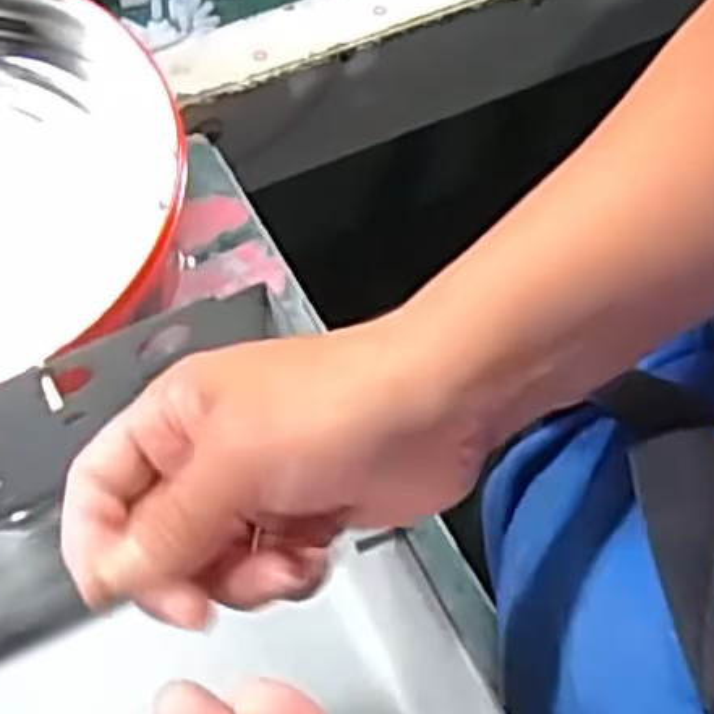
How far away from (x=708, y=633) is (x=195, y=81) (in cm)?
38.5

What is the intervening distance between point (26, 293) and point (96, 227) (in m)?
0.05

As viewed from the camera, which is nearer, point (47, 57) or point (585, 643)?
point (585, 643)

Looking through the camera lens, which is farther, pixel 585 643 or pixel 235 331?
pixel 235 331

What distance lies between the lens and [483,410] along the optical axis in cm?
30.1

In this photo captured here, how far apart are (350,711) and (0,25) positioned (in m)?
0.39

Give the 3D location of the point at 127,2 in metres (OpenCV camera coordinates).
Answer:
(-0.134, -0.207, 0.607)

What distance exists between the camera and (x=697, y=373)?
1.235 feet

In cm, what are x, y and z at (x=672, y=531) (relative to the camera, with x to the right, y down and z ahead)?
(8.7, 4.7, 32.8)

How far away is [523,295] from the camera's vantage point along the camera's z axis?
29.9cm

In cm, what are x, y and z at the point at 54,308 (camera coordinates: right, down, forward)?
(-14.8, -2.4, 52.5)

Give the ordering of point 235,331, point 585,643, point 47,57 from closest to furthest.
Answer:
1. point 585,643
2. point 235,331
3. point 47,57

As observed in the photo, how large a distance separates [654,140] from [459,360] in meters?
0.09

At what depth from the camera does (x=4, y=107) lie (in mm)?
543

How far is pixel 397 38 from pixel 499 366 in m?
0.35

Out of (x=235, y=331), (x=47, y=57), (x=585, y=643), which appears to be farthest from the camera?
(x=47, y=57)

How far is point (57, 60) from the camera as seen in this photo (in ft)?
1.84

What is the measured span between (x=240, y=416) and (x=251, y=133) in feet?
1.18

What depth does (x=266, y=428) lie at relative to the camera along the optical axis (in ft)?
0.92

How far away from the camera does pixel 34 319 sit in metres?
0.52

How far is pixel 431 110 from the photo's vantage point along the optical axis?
26.43 inches

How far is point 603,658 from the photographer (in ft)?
1.13
